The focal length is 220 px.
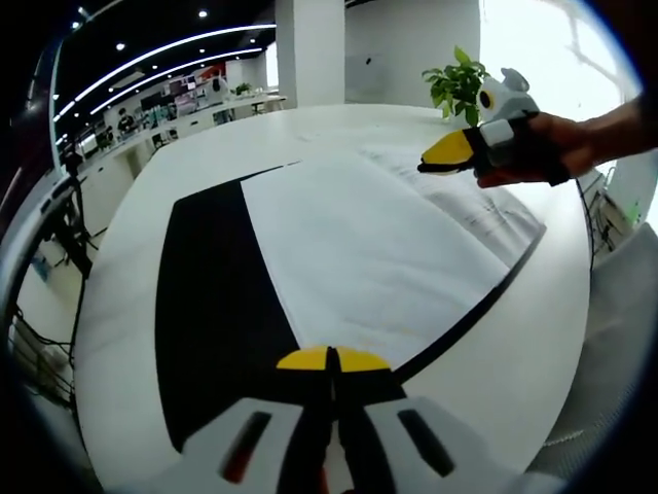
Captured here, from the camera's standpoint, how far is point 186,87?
284.7 centimetres

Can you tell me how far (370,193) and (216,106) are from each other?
9.749ft

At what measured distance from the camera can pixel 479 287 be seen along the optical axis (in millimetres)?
144

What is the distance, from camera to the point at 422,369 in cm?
10.9

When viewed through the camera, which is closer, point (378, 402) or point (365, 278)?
point (378, 402)

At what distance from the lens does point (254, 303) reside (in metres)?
0.146

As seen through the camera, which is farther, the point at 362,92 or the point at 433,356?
the point at 362,92

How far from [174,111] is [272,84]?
292.7 cm

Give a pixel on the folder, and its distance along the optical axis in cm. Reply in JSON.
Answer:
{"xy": [206, 309], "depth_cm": 14.0}

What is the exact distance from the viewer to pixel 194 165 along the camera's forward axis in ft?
1.240

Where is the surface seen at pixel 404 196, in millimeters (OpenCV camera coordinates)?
(85, -59, 237)

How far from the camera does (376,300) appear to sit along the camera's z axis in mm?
144

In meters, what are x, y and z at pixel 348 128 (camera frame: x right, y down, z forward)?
(0.044, -0.317, 0.516)

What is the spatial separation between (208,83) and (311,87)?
8.217 feet

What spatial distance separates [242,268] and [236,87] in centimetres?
588.7

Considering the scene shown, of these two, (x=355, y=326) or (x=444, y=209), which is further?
(x=444, y=209)

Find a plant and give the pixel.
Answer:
(452, 77)

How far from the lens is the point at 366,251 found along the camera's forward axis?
177 millimetres

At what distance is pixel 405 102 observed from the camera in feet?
7.555
